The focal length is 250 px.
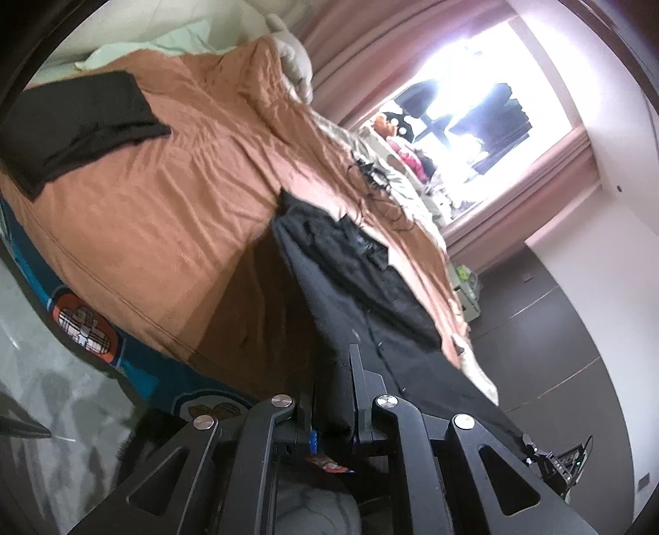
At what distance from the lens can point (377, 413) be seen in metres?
0.075

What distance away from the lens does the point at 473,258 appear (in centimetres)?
197.2

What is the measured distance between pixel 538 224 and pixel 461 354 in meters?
1.883

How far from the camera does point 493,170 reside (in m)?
1.786

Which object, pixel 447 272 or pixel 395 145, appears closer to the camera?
pixel 447 272

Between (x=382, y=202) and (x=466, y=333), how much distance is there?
0.689m

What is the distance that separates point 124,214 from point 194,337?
0.177 meters

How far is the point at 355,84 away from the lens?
127.7 cm

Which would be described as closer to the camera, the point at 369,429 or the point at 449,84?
the point at 369,429

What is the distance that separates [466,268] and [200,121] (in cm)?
201.7

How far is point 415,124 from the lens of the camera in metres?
2.104

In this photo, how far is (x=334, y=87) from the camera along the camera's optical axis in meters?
1.304

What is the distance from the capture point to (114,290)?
0.612ft

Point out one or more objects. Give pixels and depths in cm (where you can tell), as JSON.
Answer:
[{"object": "green pillow", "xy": [156, 45]}, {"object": "bed", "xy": [164, 214], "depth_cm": 27.3}]

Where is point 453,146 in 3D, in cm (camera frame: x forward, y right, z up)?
(220.7, 133.9, 150.7)

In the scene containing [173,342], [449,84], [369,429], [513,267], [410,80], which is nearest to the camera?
[369,429]

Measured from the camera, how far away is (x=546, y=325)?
1329 mm

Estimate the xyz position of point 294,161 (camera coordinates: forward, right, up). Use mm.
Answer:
(732, -110, 397)
